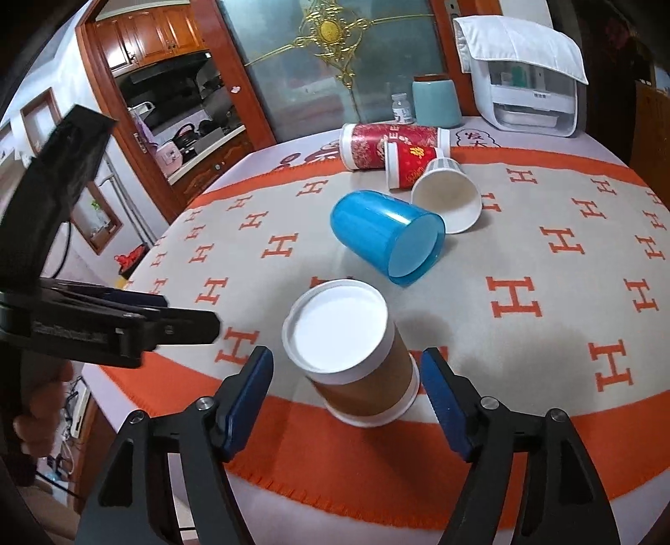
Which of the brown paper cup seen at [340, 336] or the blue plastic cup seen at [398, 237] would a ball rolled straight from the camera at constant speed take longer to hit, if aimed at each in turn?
The blue plastic cup.
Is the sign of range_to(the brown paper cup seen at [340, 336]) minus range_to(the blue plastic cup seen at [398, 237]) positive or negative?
Negative.
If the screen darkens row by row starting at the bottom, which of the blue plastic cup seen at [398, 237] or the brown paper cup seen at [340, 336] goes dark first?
The brown paper cup.
